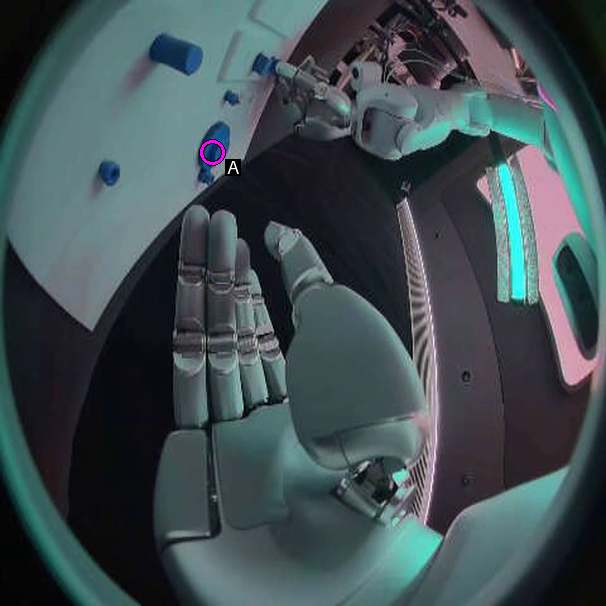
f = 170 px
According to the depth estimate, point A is 18.2 cm from the camera.
